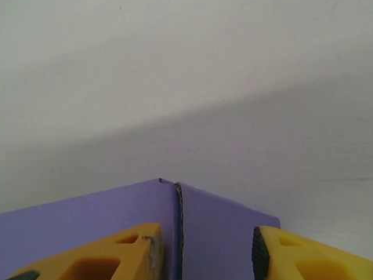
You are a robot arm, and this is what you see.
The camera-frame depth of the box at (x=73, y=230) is 13 cm.
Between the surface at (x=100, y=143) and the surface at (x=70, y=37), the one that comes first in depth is the surface at (x=100, y=143).
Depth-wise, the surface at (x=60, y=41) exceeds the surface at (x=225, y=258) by 20 cm.
